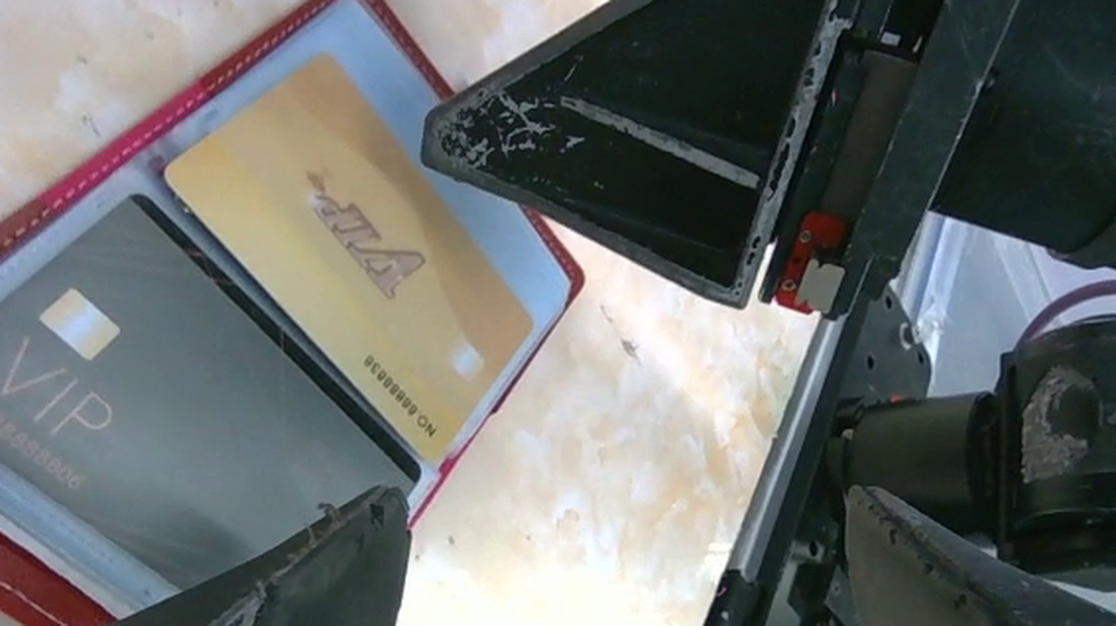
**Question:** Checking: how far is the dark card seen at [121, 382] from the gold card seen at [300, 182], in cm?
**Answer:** about 6.0 centimeters

